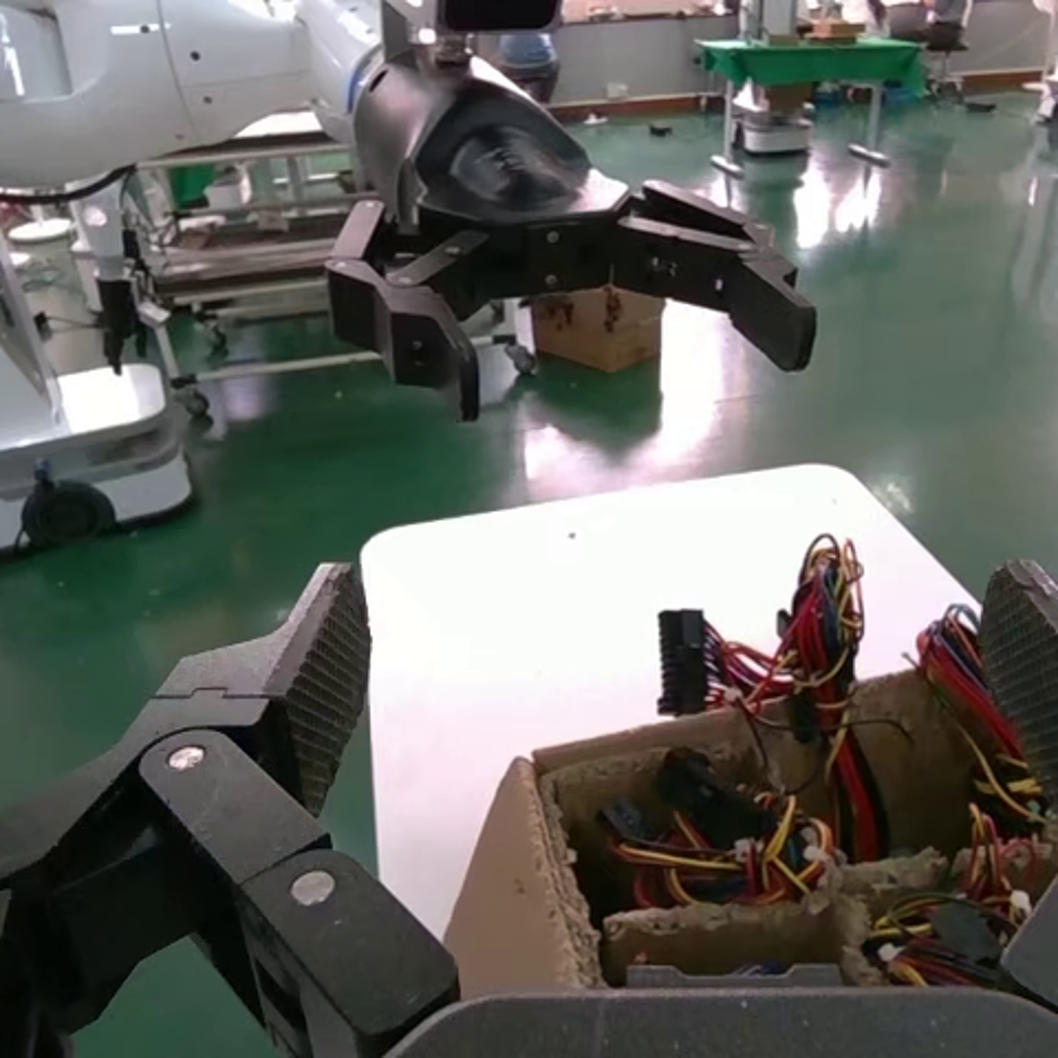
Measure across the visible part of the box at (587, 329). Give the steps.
Actual size: about 43.9 cm
Endpoints: (534, 329), (660, 329)
Apparent size = 660 - 534 = 126 px
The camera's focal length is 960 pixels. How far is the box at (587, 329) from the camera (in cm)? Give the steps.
Distance from the camera = focal length * actual size / apparent size = 960 * 43.9 / 126 = 334.5 cm
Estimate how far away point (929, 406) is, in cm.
259.9
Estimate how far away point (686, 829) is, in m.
0.394
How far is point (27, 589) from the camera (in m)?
2.063
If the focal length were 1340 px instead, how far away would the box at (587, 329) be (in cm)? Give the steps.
Distance from the camera = focal length * actual size / apparent size = 1340 * 43.9 / 126 = 466.9 cm
